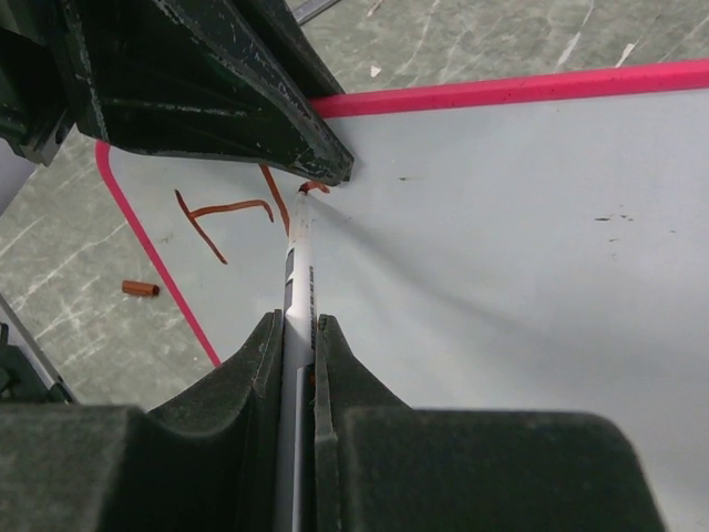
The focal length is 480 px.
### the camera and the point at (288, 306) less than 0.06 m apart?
Nope

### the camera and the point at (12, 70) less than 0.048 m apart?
Nope

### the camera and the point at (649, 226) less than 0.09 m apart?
Nope

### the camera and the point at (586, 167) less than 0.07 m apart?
Nope

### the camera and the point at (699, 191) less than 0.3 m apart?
Yep

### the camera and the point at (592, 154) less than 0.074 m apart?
Nope

